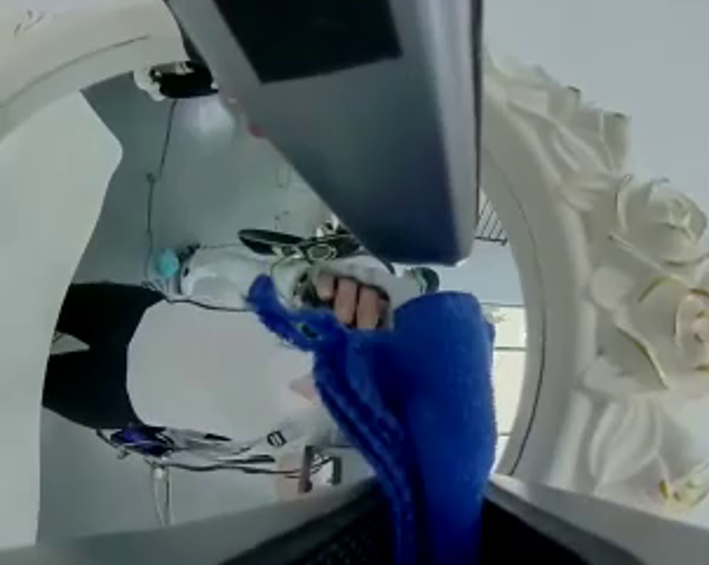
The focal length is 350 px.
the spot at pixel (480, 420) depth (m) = 0.082
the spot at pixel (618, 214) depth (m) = 0.121
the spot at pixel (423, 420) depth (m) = 0.084
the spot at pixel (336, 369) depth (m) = 0.097
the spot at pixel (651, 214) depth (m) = 0.112
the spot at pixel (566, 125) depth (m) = 0.147
